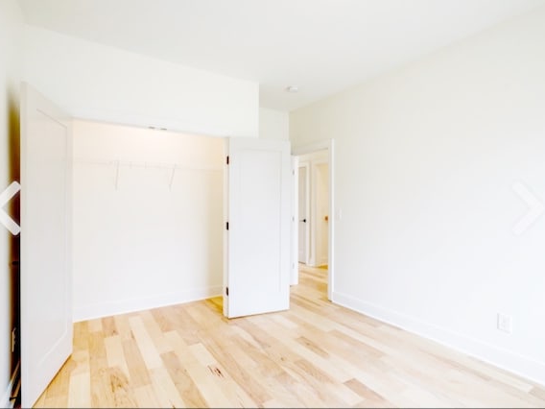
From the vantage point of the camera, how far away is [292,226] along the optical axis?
4461 millimetres

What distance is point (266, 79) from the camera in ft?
10.9

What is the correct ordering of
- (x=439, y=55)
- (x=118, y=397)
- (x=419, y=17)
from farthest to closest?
(x=439, y=55), (x=419, y=17), (x=118, y=397)

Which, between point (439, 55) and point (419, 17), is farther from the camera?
point (439, 55)

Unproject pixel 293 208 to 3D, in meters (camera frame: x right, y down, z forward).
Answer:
(0.31, 0.07, 4.42)

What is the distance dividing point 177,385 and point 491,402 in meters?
2.05

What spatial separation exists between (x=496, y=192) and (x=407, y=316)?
1.44 metres

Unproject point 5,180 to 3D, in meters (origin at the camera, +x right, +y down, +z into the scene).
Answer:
(-1.68, -0.15, 1.76)

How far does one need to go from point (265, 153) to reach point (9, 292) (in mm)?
2488

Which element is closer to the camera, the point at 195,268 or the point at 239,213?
the point at 239,213

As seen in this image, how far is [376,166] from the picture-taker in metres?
3.29

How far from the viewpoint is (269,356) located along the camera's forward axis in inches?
93.1

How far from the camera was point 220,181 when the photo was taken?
395 cm

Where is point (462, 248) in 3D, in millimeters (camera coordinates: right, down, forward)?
(1658, 381, 2540)

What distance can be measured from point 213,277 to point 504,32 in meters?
3.87

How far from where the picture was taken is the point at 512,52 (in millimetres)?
2249

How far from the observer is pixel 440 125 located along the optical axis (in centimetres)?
270

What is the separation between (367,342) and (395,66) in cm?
275

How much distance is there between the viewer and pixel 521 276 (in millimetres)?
2213

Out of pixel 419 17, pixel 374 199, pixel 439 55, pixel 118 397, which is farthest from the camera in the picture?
pixel 374 199

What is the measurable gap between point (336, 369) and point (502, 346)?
133 cm

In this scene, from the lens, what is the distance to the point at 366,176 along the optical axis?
3395mm

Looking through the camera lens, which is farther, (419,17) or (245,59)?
(245,59)
